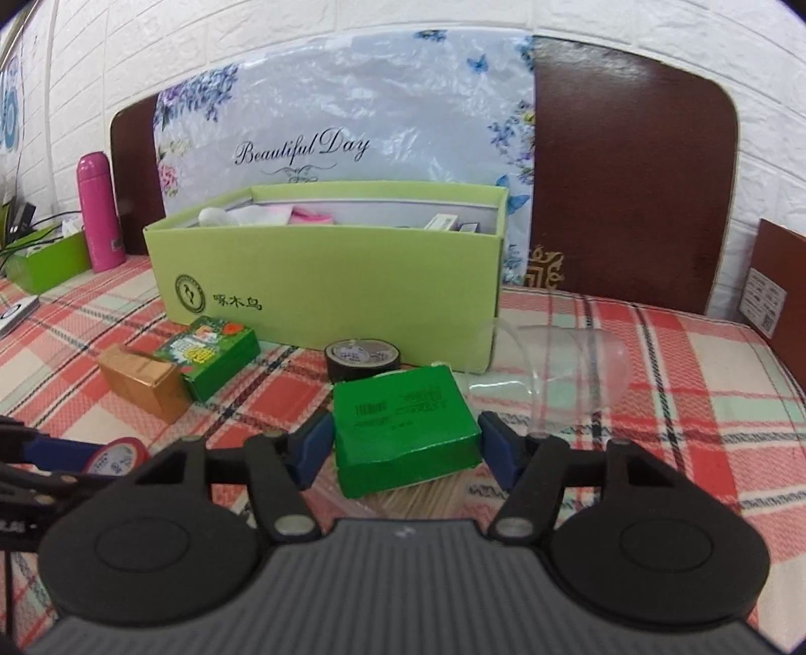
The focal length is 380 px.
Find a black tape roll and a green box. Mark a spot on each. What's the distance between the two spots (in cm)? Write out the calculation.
Black tape roll: at (351, 357), depth ~ 21.6 cm
Green box: at (404, 428), depth ~ 13.0 cm
Offset across the image ~ 3.5 cm
Depth offset = 21.6 - 13.0 = 8.6 cm
Distance = sqrt(offset across the image**2 + depth offset**2) = sqrt(3.5**2 + 8.6**2) = 9.3 cm
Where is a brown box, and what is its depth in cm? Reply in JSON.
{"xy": [149, 383], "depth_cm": 17.4}
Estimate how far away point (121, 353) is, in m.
0.201
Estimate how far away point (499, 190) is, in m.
0.310
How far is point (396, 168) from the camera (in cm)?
33.6
